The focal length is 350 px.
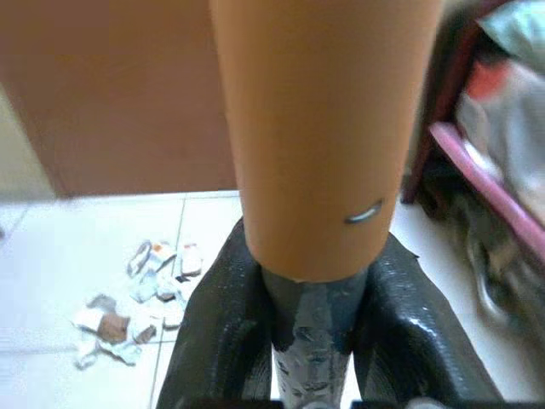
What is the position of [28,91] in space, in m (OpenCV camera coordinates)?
(-0.692, -0.315, 0.966)

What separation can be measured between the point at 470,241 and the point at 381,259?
108.3cm

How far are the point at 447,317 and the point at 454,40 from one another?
3.596 ft

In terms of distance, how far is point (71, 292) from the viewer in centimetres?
92.1

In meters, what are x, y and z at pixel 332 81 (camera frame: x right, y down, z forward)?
(0.008, -0.017, 0.049)

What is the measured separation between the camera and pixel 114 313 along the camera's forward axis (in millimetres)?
874

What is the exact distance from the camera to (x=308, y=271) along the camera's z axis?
0.059 metres

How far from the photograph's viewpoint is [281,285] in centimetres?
6.4

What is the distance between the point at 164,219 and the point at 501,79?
3.359ft

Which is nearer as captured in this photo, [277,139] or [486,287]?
[277,139]

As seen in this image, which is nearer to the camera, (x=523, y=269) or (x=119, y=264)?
(x=523, y=269)

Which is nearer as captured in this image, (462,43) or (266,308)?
(266,308)

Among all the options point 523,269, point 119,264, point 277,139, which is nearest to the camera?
point 277,139

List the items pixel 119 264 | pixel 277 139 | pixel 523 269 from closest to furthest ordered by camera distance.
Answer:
pixel 277 139, pixel 523 269, pixel 119 264

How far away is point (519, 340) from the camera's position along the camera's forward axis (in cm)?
86.1

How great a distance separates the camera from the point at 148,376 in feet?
2.558

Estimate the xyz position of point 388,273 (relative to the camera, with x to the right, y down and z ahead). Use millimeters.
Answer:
(21, 13, 66)

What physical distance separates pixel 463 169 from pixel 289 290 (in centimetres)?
97.4

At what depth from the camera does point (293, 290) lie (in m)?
0.063

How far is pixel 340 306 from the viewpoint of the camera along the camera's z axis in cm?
6.5

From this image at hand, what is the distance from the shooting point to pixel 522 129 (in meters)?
0.763

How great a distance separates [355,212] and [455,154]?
99.9 centimetres

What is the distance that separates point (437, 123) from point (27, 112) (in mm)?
1208
